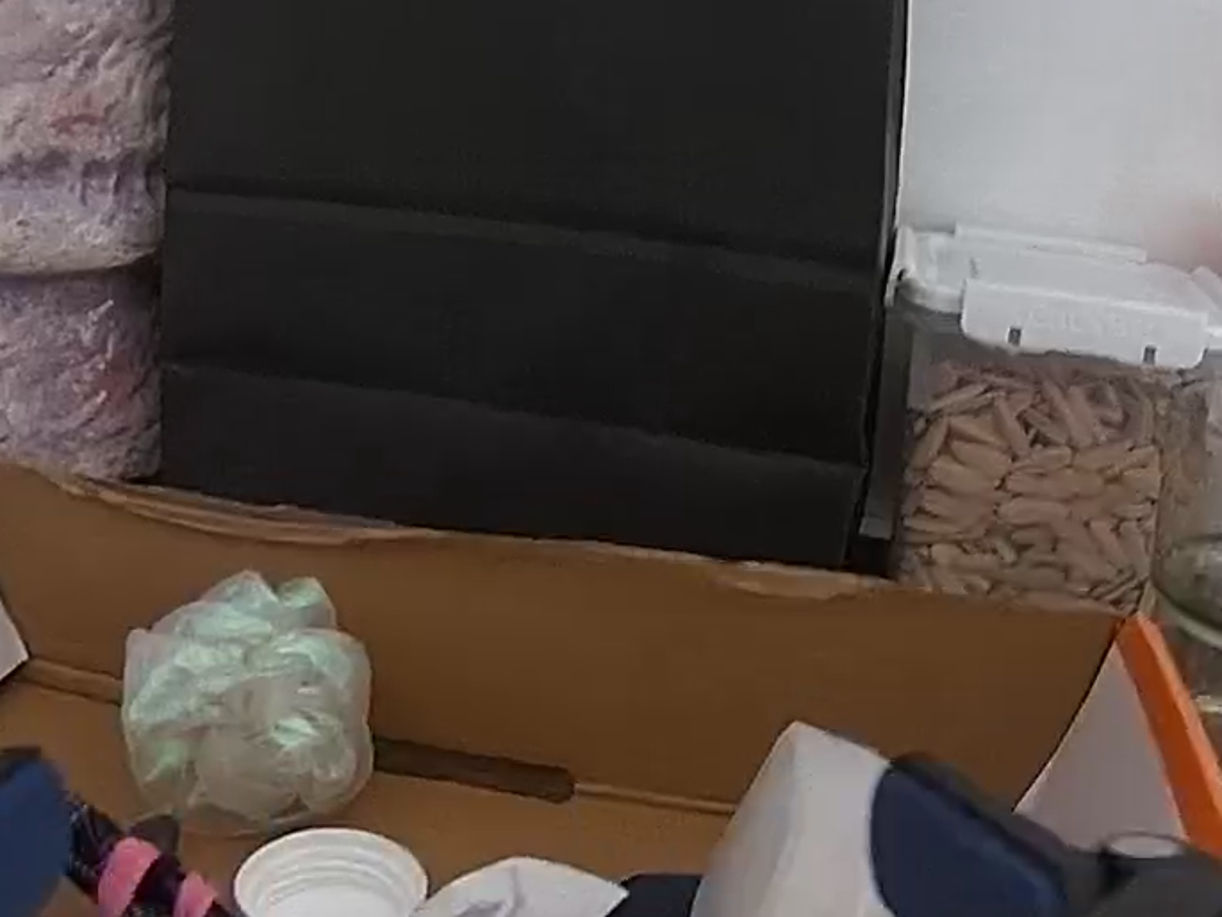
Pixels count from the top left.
Which side of the image would the white cap at (332,887) move toward on its way to the seed jar, the left or the right?
1. right
2. left
1.

To drag the open cardboard box at (561,611) across to the white cap at (332,887), does it go up or down in the image?
1. down
2. up
1.

Which horizontal direction does the seed jar take toward the open cardboard box at (561,611) in this image, right or left?
1. right
2. left
2.

